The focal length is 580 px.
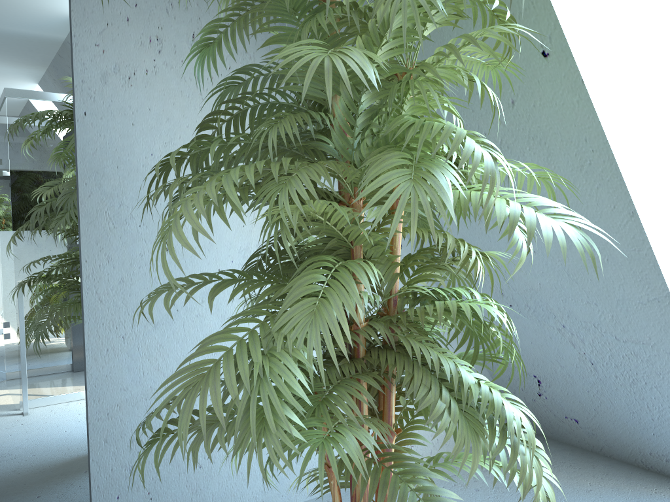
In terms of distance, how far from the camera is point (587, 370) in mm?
2457

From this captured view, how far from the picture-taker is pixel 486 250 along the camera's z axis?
239 cm

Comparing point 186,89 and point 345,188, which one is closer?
point 345,188

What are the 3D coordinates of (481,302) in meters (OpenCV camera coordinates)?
(0.29, 0.10, 1.13)

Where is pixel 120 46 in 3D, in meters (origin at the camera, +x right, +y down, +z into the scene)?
(-0.74, -0.70, 1.99)

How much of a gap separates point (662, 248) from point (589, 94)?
1.95 ft

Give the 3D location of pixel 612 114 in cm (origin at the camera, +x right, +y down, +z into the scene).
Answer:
(80, -40, 168)

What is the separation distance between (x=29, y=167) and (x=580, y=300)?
1989 mm

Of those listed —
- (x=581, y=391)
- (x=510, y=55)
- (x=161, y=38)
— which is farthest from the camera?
(x=581, y=391)

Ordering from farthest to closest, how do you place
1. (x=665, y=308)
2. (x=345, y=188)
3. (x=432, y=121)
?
(x=665, y=308), (x=345, y=188), (x=432, y=121)

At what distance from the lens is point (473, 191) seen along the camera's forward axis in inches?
39.9

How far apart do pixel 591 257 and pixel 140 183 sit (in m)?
1.60

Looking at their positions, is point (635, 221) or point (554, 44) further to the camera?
point (635, 221)

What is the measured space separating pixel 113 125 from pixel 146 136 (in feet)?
0.38

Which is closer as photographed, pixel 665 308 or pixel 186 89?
pixel 665 308

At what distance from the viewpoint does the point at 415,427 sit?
132cm

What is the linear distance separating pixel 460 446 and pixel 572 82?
111 cm

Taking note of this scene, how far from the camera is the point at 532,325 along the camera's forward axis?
2509mm

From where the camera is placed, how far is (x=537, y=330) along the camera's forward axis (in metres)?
2.51

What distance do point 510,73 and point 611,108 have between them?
12.1 inches

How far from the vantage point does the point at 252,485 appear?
229 cm

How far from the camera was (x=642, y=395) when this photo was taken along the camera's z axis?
232cm

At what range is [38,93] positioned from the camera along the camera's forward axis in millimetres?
1864
